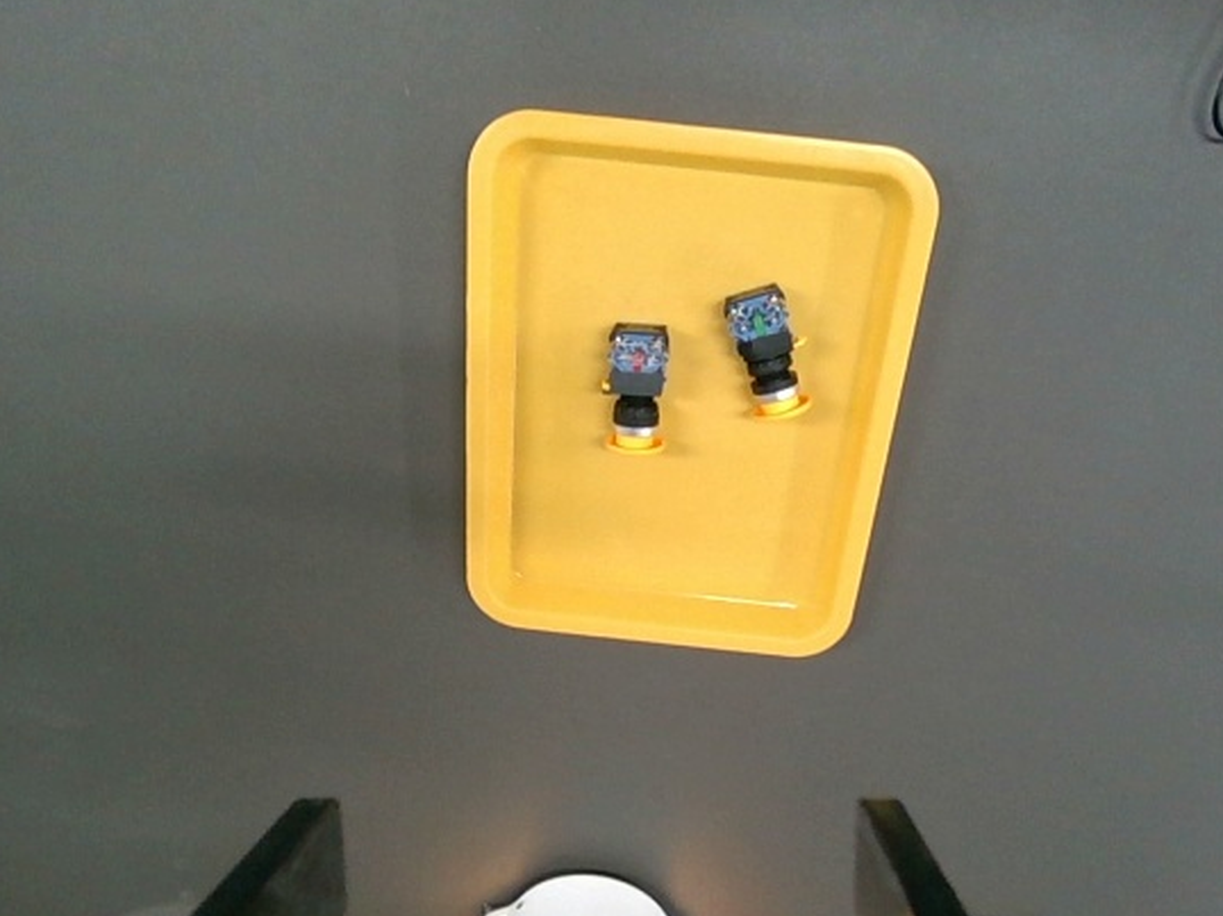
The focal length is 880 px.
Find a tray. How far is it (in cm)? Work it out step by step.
Position in the image: (678, 562)
Opposite edges: (655, 641), (710, 128)
Span in pixels = √((710 - 655)² + (641 - 128)²) = 516 px
Actual span ≈ 33.3 cm
Depth = focal length · actual span / span in pixels = 880 · 33.3 / 516 = 56.8 cm
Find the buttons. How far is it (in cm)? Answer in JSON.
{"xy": [637, 385], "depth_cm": 53.8}
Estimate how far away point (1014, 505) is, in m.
0.593
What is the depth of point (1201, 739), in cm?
66.2
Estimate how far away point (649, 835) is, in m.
0.732
